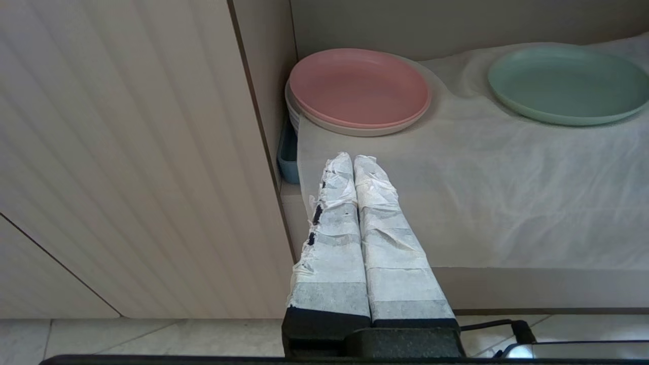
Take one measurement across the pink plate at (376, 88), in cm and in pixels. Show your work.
Real span ≈ 19.4 cm
Edges: (290, 86), (429, 90)
Span in the image = √((429 - 290)² + (90 - 86)²) = 139 px
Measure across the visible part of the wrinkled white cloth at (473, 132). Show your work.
Real span ≈ 36.1 cm
Edges: (472, 267), (475, 50)
Span in the image = √((475 - 472)² + (267 - 50)²) = 217 px
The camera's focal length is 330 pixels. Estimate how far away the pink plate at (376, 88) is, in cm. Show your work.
Depth = focal length · real span / span in the image = 330 · 19.4 / 139 = 46.1 cm
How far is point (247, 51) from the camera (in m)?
0.299
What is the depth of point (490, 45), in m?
0.611
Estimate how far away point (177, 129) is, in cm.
33.9
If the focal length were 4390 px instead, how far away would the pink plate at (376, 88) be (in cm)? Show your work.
Depth = focal length · real span / span in the image = 4390 · 19.4 / 139 = 612.7 cm
